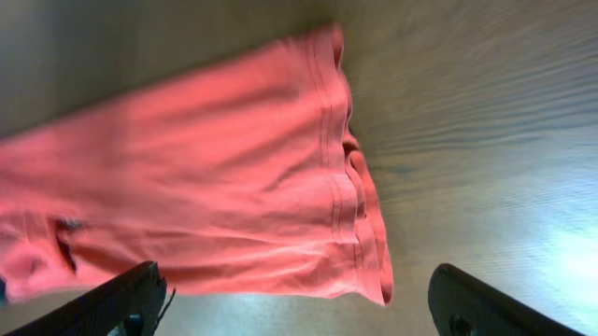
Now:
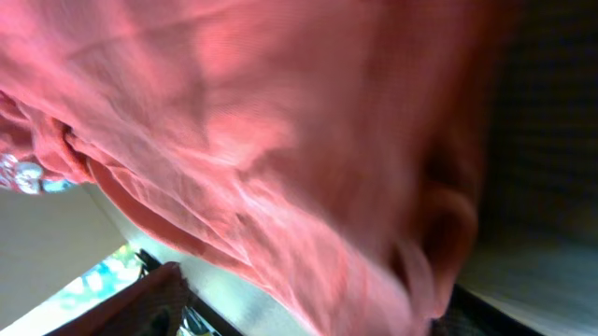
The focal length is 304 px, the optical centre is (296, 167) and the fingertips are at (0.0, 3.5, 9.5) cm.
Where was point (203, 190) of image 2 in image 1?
[236, 211]
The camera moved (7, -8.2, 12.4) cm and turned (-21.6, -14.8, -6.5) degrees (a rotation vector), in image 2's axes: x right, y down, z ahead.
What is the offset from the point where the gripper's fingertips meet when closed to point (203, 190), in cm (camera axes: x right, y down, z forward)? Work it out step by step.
Same point in image 1: (236, 211)
Lens distortion: small
Corrected for the turn = (236, 211) rotated by (21.6, 14.8, 6.5) degrees = (318, 92)
Disparity in x = 318 - 203 = 115 px
Pixels from centre = 318 - 296 = 22 px
Depth = (focal length * move right - pixels from centre * move ahead) / disparity = (304 * 7 - 22 * 12.4) / 115 = (2128 - 272.8) / 115 = 1855.2 / 115 = 16.1 cm
Right of the camera = (x - centre x) * depth / focal length = (203 - 296) * 16.1 / 304 = -4.9 cm
Down from the camera = (y - centre y) * depth / focal length = (190 - 167) * 16.1 / 304 = 1.2 cm
From the fingertips = (right, down, depth) - fingertips = (-4.9, 1.2, 16.1) - (0.0, 3.5, 9.5) = (-4.9, -2.3, 6.6) cm
Between the fingers? no
